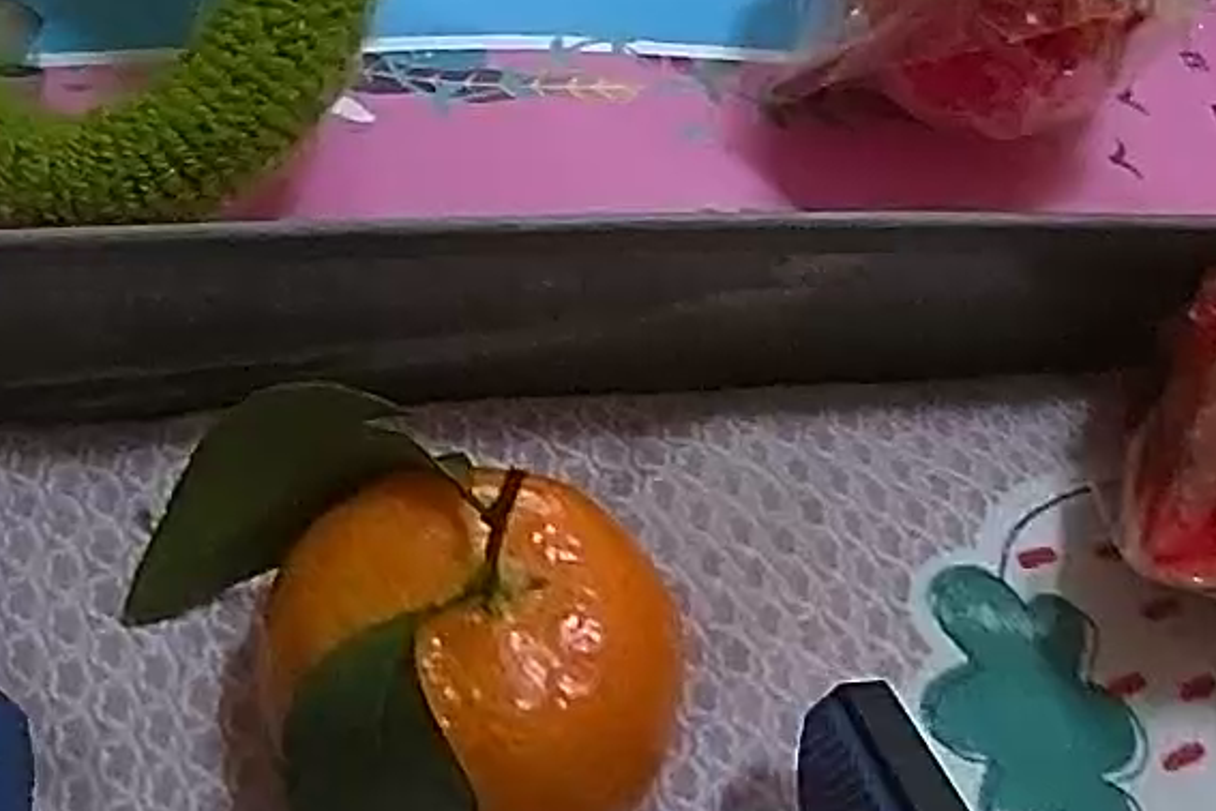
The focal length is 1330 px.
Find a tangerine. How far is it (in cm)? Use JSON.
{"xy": [550, 679], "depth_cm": 10.7}
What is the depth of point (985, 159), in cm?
17.8
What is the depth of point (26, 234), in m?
0.12
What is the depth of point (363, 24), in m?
0.14
